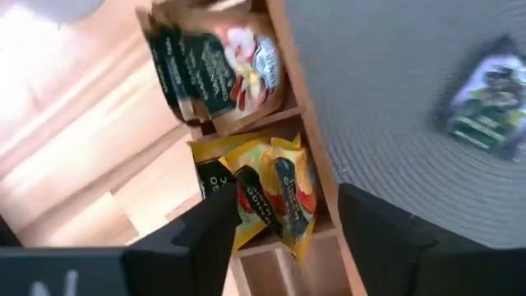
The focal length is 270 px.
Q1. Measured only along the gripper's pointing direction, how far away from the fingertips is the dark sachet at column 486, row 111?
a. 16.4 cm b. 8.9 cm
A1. b

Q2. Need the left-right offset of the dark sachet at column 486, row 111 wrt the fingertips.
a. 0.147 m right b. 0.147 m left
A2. a

